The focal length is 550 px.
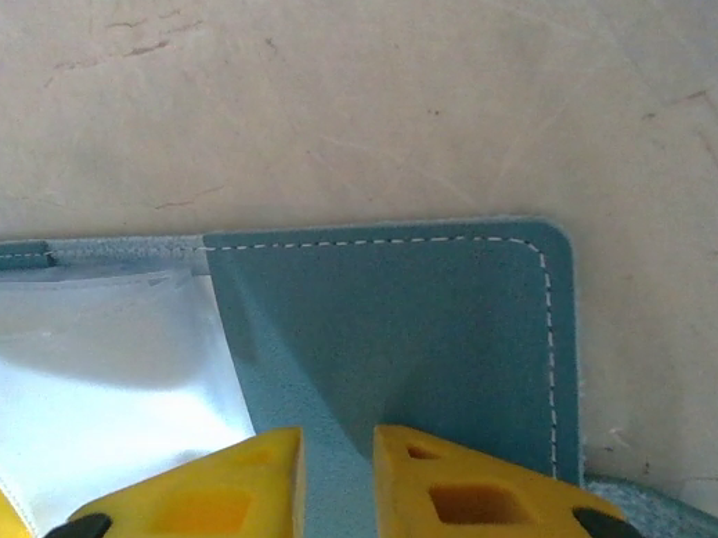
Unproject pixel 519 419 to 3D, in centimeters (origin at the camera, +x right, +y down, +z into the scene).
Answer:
(2.4, 2.3, 8.5)

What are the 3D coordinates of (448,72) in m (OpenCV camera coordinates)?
(0.012, -0.026, 0.072)

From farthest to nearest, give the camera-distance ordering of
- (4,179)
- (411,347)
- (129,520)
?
(4,179), (411,347), (129,520)

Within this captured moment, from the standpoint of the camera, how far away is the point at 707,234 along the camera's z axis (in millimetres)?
68

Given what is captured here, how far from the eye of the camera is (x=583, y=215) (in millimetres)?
72

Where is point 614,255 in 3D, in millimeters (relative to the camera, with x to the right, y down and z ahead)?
(33, -2, 73)

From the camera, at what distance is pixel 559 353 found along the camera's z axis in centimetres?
7.9

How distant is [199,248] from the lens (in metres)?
0.096

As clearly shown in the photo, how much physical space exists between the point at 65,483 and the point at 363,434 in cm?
7.4

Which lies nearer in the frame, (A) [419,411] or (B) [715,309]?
(B) [715,309]

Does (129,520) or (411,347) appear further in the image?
(411,347)

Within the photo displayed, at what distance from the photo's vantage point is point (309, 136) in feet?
0.273

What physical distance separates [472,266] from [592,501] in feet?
0.108

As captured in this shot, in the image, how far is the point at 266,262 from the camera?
9.2cm

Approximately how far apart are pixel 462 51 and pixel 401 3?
1.0cm

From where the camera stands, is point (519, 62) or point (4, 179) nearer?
point (519, 62)

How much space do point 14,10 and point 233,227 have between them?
5.9 centimetres

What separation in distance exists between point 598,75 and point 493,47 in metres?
0.013

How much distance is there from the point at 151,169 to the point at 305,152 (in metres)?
0.032

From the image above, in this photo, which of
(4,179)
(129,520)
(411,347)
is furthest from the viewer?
(4,179)

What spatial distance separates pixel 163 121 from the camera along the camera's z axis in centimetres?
9.2

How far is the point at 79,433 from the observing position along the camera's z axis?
117mm

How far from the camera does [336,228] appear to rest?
86 millimetres
